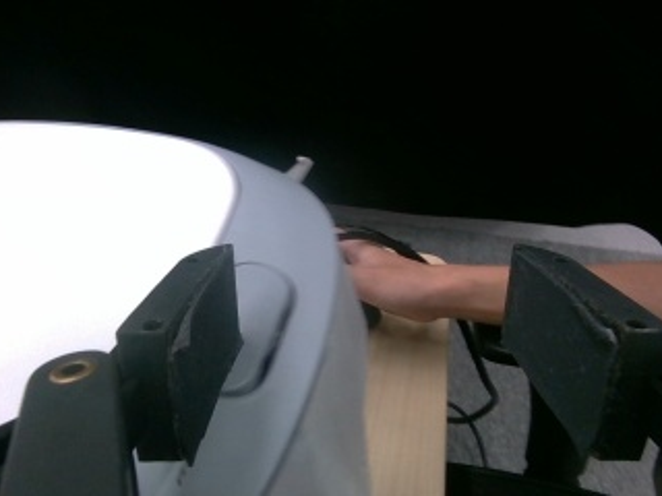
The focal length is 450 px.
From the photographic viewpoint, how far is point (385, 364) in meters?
0.438

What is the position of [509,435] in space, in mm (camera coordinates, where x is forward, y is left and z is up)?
(1171, -468, -490)

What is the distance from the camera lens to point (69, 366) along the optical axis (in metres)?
0.066

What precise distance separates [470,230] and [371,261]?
131.7 centimetres

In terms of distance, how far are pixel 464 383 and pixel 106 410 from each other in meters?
1.271

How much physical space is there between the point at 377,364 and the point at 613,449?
37.4 cm

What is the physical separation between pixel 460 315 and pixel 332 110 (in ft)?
2.785

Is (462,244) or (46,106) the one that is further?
(462,244)

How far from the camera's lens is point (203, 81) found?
118.5 centimetres

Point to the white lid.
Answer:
(46, 269)

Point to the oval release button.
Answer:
(265, 325)

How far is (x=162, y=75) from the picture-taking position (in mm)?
1204

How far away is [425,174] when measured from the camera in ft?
3.899

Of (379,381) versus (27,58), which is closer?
(379,381)

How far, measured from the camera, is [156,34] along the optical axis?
113.6 cm

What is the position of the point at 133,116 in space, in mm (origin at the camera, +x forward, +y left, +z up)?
(1306, 577, 385)

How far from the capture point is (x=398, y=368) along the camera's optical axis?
0.436 m

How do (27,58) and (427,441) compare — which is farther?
(27,58)

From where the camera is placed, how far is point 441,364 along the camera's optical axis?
441 mm
